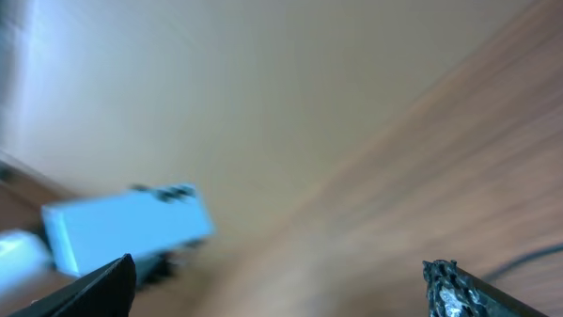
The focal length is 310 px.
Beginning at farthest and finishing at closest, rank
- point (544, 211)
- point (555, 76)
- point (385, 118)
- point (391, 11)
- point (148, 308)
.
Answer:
point (148, 308)
point (385, 118)
point (391, 11)
point (555, 76)
point (544, 211)

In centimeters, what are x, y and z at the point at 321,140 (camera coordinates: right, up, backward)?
(9.1, 4.0, -68.5)

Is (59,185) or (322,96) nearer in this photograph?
(322,96)

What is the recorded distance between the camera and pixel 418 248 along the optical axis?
1.059ft

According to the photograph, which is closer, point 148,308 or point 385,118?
point 385,118

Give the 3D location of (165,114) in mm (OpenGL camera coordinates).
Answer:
(-282, 108, -745)

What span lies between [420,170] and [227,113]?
44.3cm

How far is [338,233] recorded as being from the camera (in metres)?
0.468

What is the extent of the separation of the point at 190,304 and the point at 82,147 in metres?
0.545

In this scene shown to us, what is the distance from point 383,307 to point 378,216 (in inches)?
5.25

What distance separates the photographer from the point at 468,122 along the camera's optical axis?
1.293 feet

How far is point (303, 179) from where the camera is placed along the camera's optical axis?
759mm

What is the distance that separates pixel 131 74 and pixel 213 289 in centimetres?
54.9

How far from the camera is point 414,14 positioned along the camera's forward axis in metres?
0.508

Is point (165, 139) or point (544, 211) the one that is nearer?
point (544, 211)

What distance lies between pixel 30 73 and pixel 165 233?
2.377 feet

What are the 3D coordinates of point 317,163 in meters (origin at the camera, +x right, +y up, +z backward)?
(0.085, -0.011, -0.723)

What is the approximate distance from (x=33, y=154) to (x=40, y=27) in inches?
17.94

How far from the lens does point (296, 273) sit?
19.28 inches

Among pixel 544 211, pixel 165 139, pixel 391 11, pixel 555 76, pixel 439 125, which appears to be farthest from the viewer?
pixel 165 139

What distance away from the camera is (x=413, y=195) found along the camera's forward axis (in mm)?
389

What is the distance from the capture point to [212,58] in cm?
63.6

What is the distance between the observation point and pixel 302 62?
0.598m
